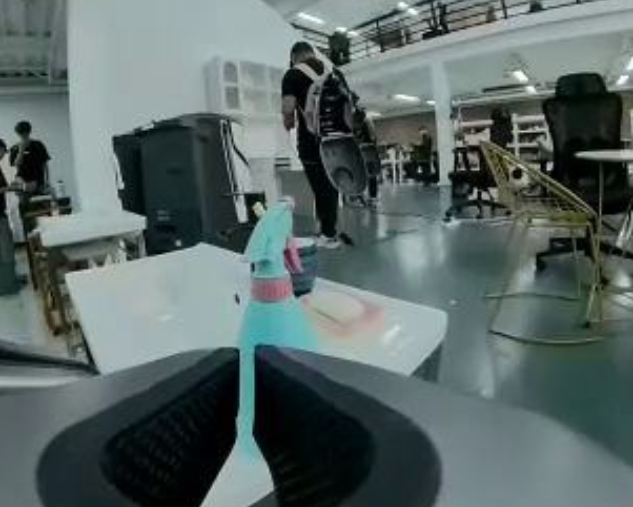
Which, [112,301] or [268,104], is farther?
[268,104]

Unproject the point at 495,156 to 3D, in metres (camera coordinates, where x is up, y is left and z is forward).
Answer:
(0.357, -0.731, 1.199)

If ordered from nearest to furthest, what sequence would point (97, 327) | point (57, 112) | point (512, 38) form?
point (97, 327) < point (57, 112) < point (512, 38)

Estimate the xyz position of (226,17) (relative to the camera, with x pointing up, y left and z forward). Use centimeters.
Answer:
(257.2, 90.3, 275.9)

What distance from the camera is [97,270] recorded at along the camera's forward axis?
674 millimetres

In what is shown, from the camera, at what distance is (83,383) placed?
69mm

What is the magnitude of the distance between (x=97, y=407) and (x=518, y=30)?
5.943 metres

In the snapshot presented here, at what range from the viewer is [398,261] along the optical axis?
2.216 metres

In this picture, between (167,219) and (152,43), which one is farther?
(152,43)

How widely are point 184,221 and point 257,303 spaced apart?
176.3 cm

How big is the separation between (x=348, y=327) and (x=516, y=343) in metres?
1.064

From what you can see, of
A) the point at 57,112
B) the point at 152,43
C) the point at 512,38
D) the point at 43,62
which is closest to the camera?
the point at 152,43

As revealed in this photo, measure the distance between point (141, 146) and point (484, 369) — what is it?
2.129 meters

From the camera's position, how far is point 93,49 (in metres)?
1.416

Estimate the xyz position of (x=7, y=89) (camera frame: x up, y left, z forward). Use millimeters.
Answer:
(2116, 4186, 2642)

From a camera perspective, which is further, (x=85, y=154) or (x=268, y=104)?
(x=268, y=104)

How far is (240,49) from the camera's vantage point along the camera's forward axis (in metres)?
2.970

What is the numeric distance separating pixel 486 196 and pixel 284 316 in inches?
142.44

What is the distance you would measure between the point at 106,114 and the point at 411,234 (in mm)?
2592

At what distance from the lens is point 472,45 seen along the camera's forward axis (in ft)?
14.064

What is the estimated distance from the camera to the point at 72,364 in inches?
4.03

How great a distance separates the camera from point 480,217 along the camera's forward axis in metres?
3.104

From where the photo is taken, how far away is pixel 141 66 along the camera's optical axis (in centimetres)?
221.7
